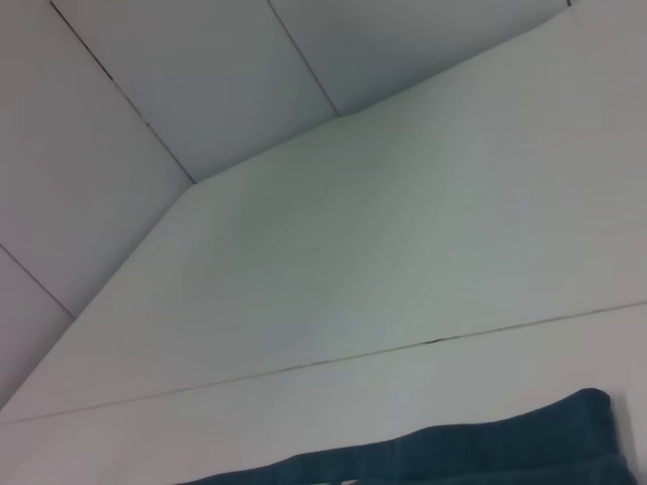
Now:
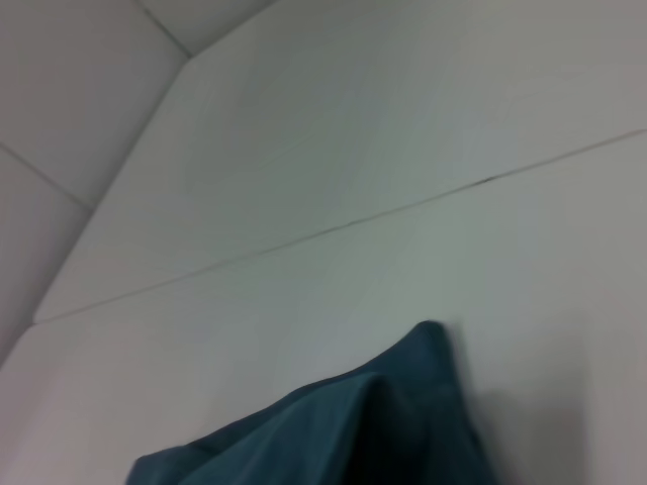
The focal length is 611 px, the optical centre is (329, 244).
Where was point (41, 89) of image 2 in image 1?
[49, 199]
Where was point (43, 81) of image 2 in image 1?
[52, 192]
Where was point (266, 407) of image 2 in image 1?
out of view
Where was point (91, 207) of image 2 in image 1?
[74, 313]
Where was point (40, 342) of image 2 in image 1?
[0, 444]
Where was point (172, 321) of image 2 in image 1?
[134, 440]
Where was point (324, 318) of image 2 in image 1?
[278, 455]
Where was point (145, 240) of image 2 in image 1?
[120, 354]
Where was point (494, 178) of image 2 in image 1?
[444, 340]
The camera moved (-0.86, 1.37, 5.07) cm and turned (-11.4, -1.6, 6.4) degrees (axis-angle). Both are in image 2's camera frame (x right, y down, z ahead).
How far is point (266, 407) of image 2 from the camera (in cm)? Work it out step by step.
Same point in image 1: out of view, so can't triangulate
Depth ≈ 40.4 cm
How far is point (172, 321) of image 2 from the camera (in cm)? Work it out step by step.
Same point in image 1: (134, 440)
Lens distortion: small
With the camera's turn undone = (134, 440) rotated by (11.4, 1.6, -6.4) degrees = (176, 330)
Parallax in y = 330 - 321 = 9 px, too small to triangulate
Depth ≈ 57.0 cm
